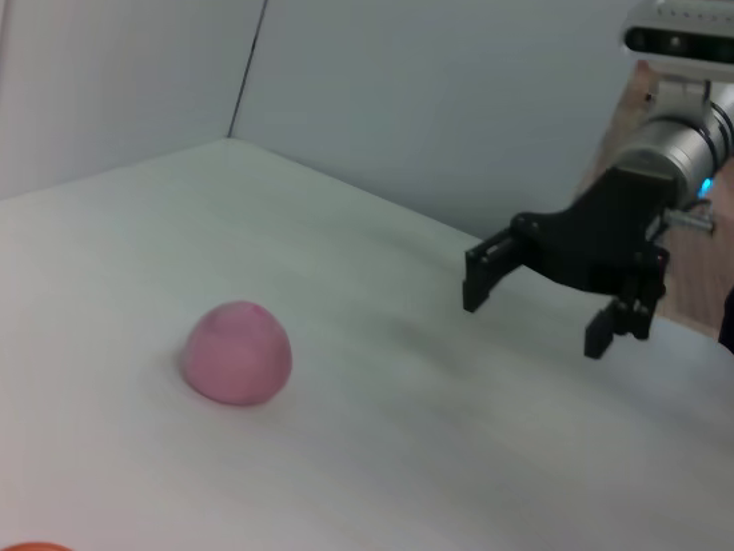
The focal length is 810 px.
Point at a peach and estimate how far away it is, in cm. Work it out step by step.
Pixel: (234, 352)
Opposite edges: (194, 326), (283, 385)
Size in the image = √((283 − 194)² + (385 − 326)²) = 107 px
Physical size ≈ 6.2 cm
Distance from the camera = focal length × physical size / size in the image = 810 × 6.2 / 107 = 46.9 cm
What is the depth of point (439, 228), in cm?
86.3
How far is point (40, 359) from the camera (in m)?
0.45
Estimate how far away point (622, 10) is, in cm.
78.3
